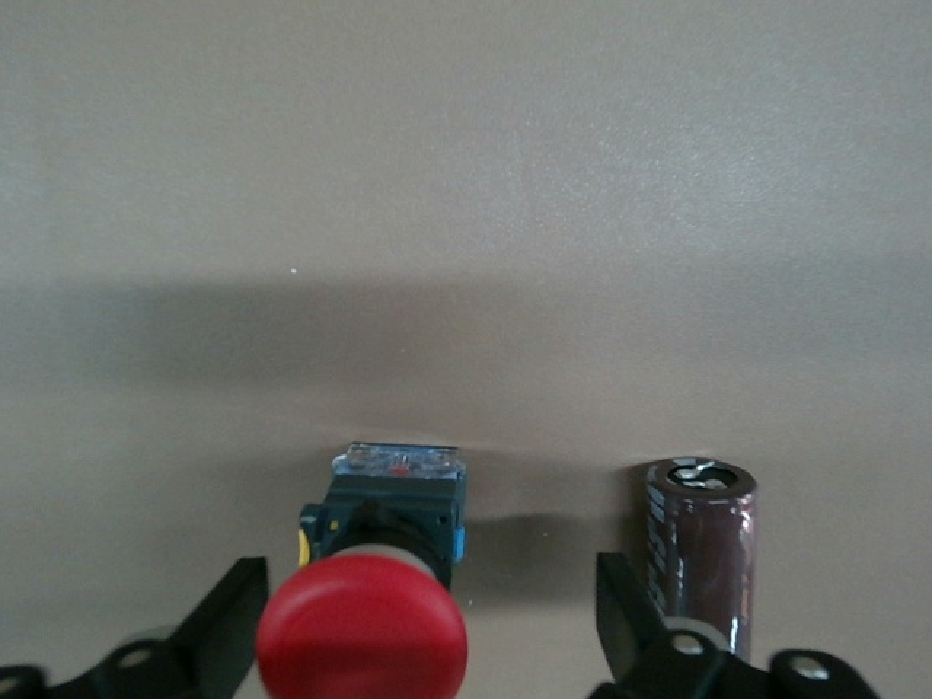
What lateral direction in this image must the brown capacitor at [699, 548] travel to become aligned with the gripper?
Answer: left
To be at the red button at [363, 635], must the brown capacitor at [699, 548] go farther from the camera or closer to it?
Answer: closer
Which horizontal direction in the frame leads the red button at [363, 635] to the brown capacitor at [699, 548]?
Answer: right
